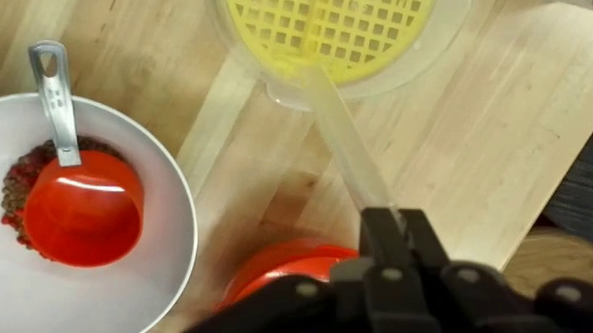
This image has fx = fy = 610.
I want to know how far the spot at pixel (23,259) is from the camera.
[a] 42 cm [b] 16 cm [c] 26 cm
[a] 42 cm
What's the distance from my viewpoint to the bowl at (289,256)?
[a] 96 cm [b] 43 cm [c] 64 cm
[b] 43 cm
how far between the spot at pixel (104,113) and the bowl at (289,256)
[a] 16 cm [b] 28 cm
[a] 16 cm
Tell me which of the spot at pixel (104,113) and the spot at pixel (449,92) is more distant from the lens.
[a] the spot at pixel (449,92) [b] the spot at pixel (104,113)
[a] the spot at pixel (449,92)
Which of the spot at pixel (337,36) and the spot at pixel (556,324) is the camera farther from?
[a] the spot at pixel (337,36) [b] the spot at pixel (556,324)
[a] the spot at pixel (337,36)
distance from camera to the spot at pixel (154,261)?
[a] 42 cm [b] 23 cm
[a] 42 cm
